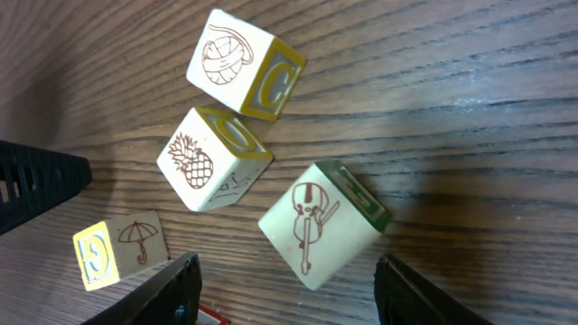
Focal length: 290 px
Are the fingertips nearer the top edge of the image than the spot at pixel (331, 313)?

yes

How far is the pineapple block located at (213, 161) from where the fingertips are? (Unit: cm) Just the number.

4.6

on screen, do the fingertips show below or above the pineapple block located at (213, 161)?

below

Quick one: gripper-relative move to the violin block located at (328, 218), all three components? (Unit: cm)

right by 1.3, up by 1.8 and forward by 0.3

